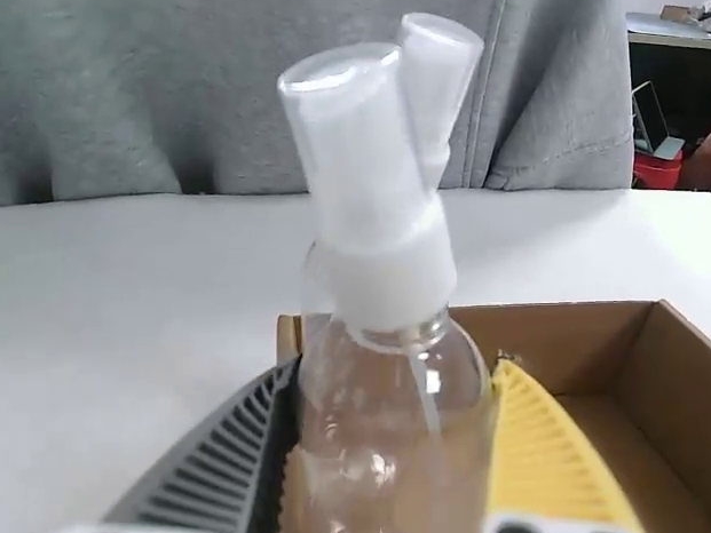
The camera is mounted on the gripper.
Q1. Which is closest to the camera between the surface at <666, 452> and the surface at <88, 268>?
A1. The surface at <666, 452>.

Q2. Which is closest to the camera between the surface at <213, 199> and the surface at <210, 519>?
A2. The surface at <210, 519>.

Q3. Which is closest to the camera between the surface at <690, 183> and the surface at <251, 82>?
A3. The surface at <251, 82>.

